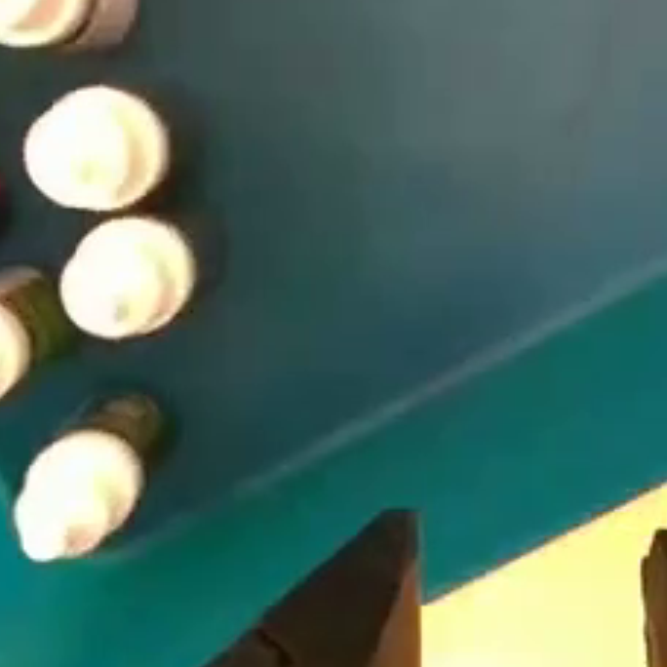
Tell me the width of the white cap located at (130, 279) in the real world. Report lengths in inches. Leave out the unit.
0.8
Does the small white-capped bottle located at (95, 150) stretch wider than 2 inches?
no
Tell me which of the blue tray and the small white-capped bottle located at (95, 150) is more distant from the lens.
blue tray
